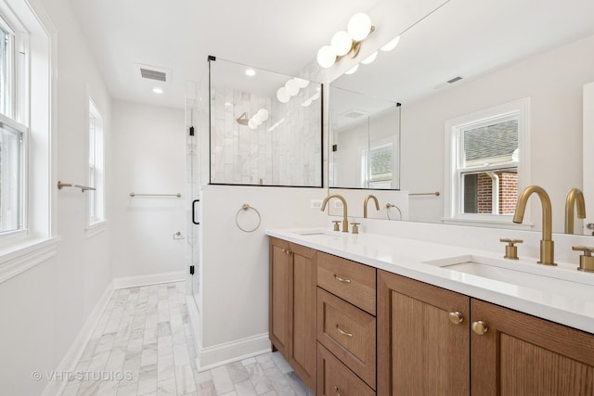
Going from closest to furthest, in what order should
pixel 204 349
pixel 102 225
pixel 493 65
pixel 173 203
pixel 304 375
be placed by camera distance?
pixel 493 65, pixel 304 375, pixel 204 349, pixel 102 225, pixel 173 203

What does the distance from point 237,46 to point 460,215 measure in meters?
2.24

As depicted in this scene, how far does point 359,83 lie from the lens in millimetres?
2012

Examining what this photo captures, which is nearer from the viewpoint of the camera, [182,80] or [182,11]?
[182,11]

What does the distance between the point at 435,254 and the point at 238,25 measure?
7.03 feet

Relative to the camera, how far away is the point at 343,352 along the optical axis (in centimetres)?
118

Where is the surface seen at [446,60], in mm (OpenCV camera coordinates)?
(789, -723, 1421)

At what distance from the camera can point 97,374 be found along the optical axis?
1748mm

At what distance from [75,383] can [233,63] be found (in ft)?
8.07

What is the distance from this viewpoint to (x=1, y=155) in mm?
1272

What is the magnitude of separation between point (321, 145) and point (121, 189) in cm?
284

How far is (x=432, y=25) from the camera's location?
151 cm

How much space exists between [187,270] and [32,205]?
179 cm

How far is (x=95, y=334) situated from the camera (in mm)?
2266

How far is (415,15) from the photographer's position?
5.30 feet

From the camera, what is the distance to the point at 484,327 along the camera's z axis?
0.67 m

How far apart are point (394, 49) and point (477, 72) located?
2.12ft

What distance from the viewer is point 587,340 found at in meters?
0.51

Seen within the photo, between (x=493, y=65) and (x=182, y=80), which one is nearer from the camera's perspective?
(x=493, y=65)

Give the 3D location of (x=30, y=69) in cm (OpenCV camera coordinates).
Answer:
(-148, -71, 150)

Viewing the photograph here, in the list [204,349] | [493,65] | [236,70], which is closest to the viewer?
[493,65]

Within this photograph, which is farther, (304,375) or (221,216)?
(221,216)

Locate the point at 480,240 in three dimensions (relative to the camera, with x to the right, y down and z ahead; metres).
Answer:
(0.83, 0.19, 1.22)
